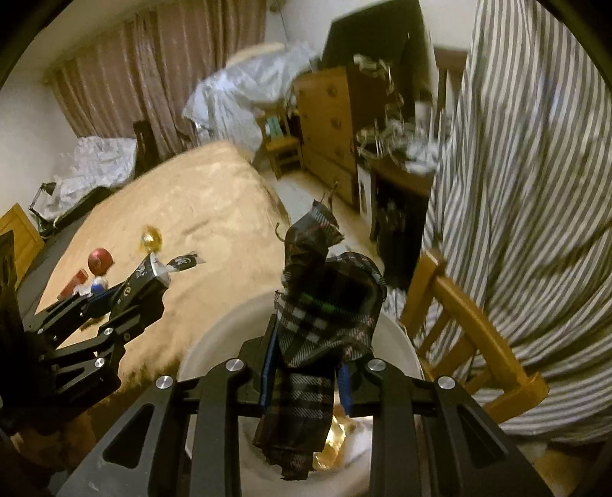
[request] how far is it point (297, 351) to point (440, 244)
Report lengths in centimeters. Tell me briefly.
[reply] The distance separating point (297, 351) and point (440, 244) is roughly 63.4 cm.
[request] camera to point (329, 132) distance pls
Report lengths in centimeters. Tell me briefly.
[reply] From the viewpoint of this photo, point (329, 132) is 124.0 cm away.
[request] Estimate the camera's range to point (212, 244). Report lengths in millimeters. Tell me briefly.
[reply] From where the picture was taken, point (212, 244) is about 430 mm away.
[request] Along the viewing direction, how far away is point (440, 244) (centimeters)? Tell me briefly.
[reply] Along the camera's viewing axis, point (440, 244) is 58.6 cm out.
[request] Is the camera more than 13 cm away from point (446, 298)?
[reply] yes
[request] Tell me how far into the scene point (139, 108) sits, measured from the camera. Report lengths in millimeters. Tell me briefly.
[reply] In camera coordinates, point (139, 108) has a depth of 1691 mm.
